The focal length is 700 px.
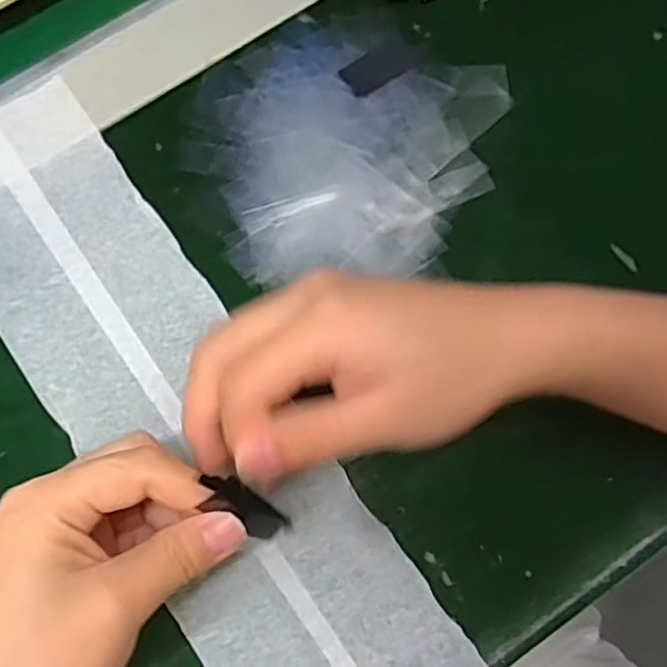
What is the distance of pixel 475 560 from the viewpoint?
11.23 inches

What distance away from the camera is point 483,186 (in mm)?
342

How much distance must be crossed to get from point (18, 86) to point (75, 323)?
4.96 inches

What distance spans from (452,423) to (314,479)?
0.083 meters

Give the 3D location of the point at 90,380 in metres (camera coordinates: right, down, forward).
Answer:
(-0.106, 0.022, 0.298)

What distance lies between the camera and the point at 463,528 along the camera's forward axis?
29.0 cm

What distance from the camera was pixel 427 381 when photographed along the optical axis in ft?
0.745

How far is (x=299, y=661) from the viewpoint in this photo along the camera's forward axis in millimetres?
265

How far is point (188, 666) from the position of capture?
0.856 ft

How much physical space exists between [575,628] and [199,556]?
347 millimetres

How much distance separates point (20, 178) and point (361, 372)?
8.05 inches

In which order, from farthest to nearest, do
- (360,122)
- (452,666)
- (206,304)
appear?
1. (360,122)
2. (206,304)
3. (452,666)

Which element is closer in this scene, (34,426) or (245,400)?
(245,400)

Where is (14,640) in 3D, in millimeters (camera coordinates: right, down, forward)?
(-89, 86, 180)

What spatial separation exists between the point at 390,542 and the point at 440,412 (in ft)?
0.272

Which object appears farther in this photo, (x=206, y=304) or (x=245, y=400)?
(x=206, y=304)

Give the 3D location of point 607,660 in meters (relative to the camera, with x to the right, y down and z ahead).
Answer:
(0.189, 0.227, 0.477)

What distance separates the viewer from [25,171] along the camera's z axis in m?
0.328

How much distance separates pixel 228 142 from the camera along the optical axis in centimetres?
34.2

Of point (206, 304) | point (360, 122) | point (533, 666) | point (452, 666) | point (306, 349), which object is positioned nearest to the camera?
point (306, 349)

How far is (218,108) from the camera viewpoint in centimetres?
34.7

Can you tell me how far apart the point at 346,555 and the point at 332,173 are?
172 mm
